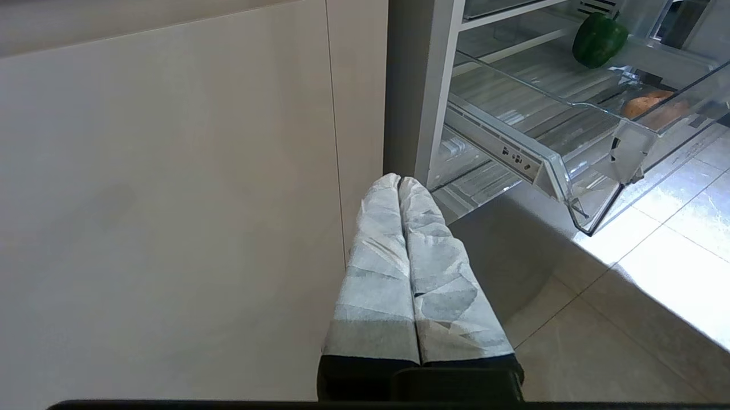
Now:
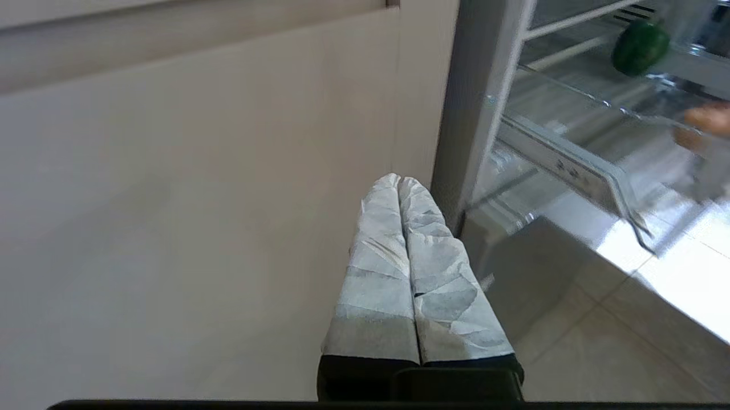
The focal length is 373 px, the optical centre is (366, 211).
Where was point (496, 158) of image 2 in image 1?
[450, 146]
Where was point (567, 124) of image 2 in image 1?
[525, 114]
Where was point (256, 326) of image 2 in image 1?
[207, 306]
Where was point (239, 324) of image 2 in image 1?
[187, 303]
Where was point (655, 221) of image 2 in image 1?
[590, 203]
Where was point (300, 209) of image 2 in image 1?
[239, 191]
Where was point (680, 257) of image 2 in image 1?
[661, 251]
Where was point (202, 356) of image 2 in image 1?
[151, 334]
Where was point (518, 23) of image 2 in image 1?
[451, 12]
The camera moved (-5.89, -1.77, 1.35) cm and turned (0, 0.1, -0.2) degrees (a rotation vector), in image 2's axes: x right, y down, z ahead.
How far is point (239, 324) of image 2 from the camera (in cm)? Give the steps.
In image 1: (187, 303)
Lens distortion: small
Corrected for the turn = (187, 303) rotated by (0, -0.1, 0.2) degrees = (186, 302)
Disparity in x = 186 − 239 = -53 px
Pixels from centre = 186 − 366 = -180 px
Depth = (focal length × move right − pixels from centre × move ahead) / disparity = (373 × (-5.89) − (-180) × 1.35) / (-53) = (-2196.97 − (-243)) / (-53) = -1953.97 / (-53) = 36.9 cm
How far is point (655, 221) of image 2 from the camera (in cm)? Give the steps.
In image 1: (590, 203)
Lens distortion: small
Corrected for the turn = (590, 203) rotated by (0, -0.1, 0.2) degrees = (589, 204)
Disparity in x = 589 − 655 = -66 px
Pixels from centre = 589 − 366 = 223 px
Depth = (focal length × move right − pixels from centre × move ahead) / disparity = (373 × (-5.89) − 223 × 1.35) / (-66) = (-2196.97 − 301.05) / (-66) = -2498.02 / (-66) = 37.8 cm
